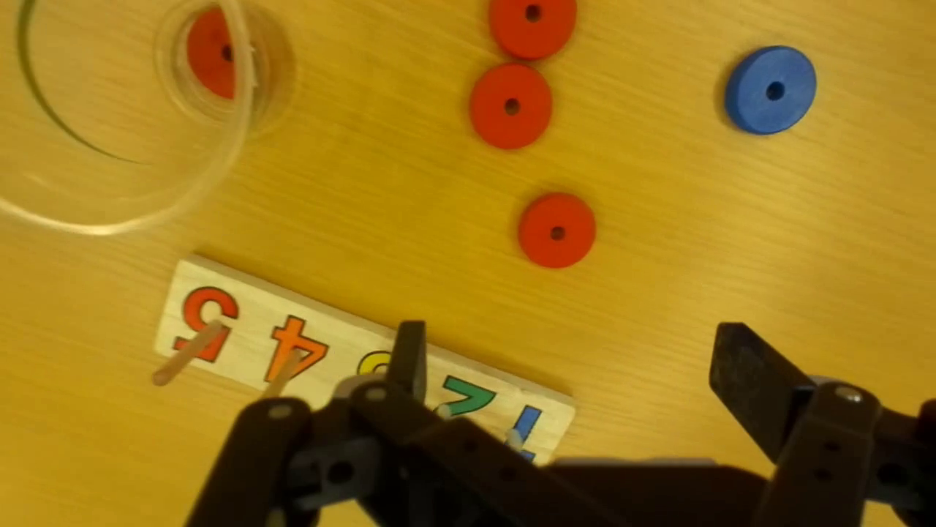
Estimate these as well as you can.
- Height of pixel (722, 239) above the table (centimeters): 0.0
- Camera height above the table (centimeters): 25.7
